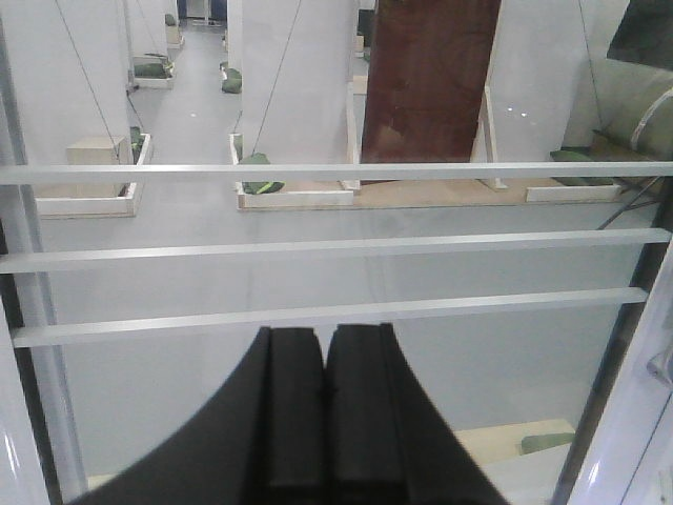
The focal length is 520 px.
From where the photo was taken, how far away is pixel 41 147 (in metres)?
0.376

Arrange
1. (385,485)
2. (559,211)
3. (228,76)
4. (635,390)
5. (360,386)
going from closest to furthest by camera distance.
(385,485), (360,386), (228,76), (559,211), (635,390)

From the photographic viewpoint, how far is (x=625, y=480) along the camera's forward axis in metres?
0.638

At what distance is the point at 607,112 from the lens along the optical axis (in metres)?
0.438

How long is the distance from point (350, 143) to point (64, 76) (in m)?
0.205

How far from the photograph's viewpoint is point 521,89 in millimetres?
413

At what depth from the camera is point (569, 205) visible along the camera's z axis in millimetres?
467

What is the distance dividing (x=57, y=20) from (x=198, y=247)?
0.180m

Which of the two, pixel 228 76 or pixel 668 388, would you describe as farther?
pixel 668 388

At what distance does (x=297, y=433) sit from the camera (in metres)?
0.084

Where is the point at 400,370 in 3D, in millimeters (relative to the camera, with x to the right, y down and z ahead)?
(14, 26, 98)

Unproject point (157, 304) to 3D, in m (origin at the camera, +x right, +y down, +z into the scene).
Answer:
(-0.136, 0.060, 0.426)

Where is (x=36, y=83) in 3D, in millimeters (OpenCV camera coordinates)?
(-196, -101, 357)

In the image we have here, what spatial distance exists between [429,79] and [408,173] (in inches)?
2.87

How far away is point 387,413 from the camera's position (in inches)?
3.41

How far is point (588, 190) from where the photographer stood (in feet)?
1.525

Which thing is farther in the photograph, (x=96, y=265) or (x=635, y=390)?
(x=635, y=390)

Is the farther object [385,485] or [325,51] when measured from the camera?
[325,51]

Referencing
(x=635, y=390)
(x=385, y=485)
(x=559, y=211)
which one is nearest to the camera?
(x=385, y=485)

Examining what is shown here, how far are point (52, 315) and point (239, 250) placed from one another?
0.164 metres

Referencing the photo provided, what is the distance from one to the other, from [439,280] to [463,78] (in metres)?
0.177

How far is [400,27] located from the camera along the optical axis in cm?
37.4

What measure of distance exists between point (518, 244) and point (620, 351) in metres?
0.200
